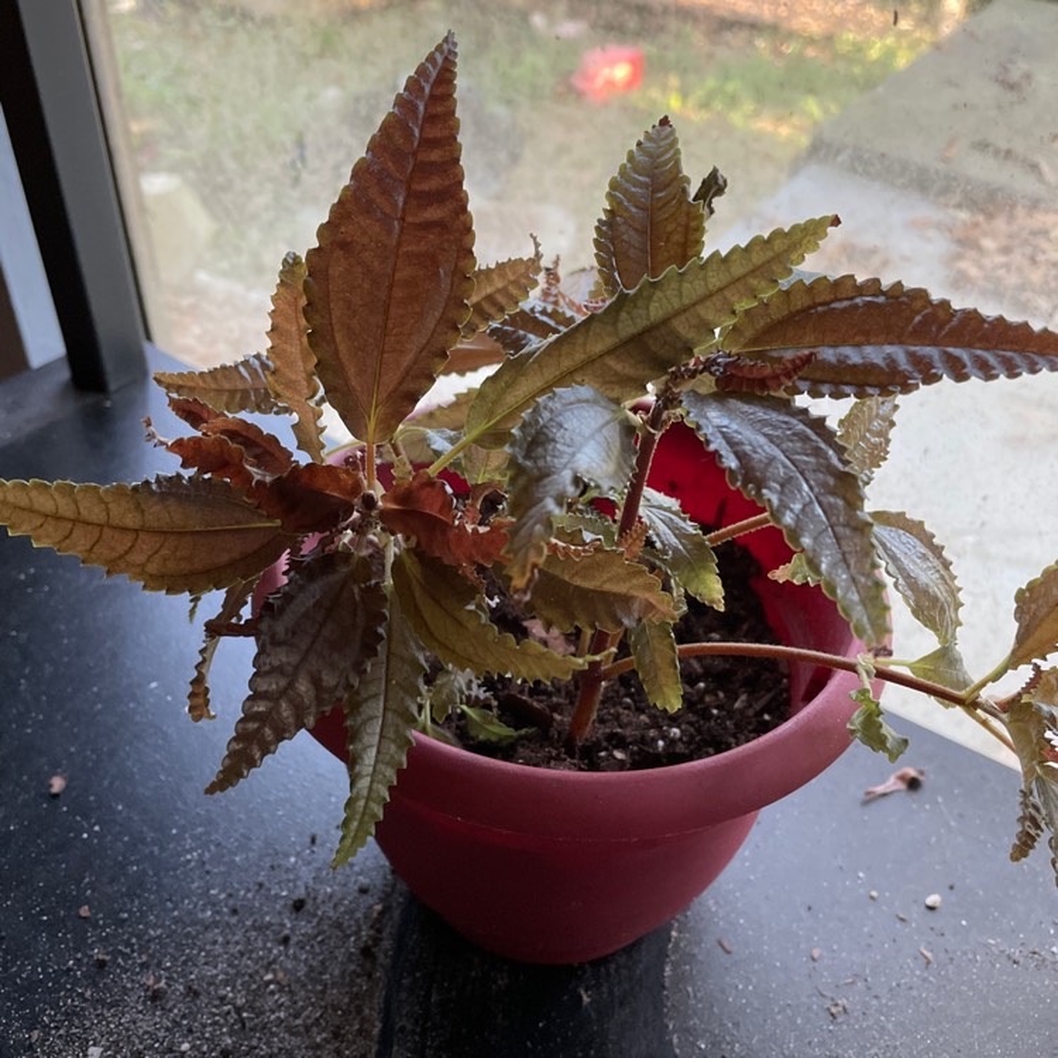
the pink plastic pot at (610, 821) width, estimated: 5.1 inches.
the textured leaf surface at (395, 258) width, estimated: 1.4 inches.
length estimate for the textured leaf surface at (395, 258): 3.6 inches.
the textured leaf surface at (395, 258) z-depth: 15.0 inches.
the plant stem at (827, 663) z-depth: 17.0 inches.
